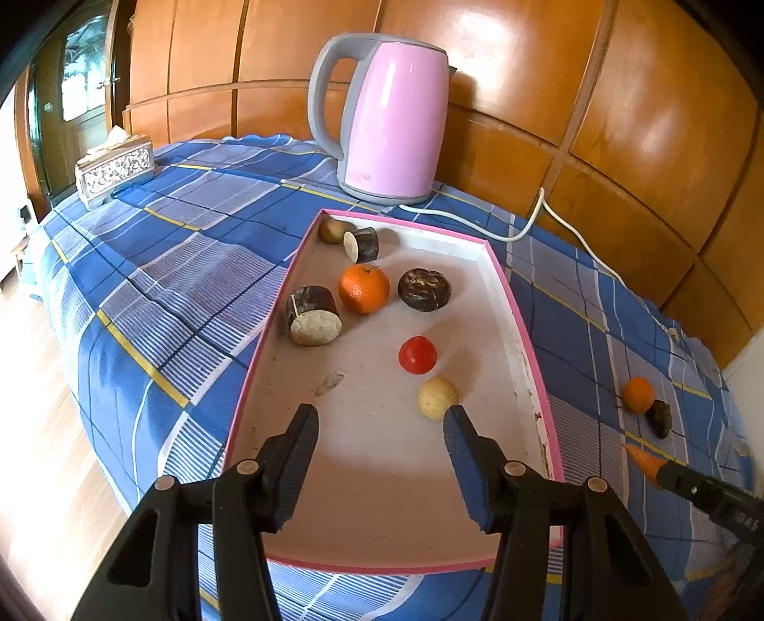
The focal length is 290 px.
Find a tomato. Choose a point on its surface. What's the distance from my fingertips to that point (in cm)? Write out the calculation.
Where the fingertips would meet: at (378, 409), depth ≈ 13.1 cm
Tomato: at (418, 354), depth ≈ 18.9 cm
Forward = object depth - fingertip depth = 18.9 - 13.1 = 5.8 cm
Right of the fingertips ≈ 2.5 cm
Down from the fingertips ≈ -2.1 cm
Straight-line distance = sqrt(forward^2 + right^2 + down^2) = sqrt(5.8^2 + 2.5^2 + (-2.1)^2) = 6.7 cm
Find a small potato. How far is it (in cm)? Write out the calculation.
Position in the image: (436, 395)
Opposite edges: (421, 412), (451, 383)
Span in the image = sqrt((451 - 421)^2 + (412 - 383)^2) = 42 px
Actual span ≈ 2.5 cm
Depth = focal length * actual span / span in the image = 290 * 2.5 / 42 = 17.3 cm
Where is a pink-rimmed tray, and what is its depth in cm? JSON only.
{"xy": [380, 505], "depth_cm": 14.0}
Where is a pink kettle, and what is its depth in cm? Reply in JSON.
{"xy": [386, 152], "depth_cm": 32.1}
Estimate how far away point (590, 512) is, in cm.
5.0
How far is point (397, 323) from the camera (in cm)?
23.1
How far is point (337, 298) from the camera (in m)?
0.237
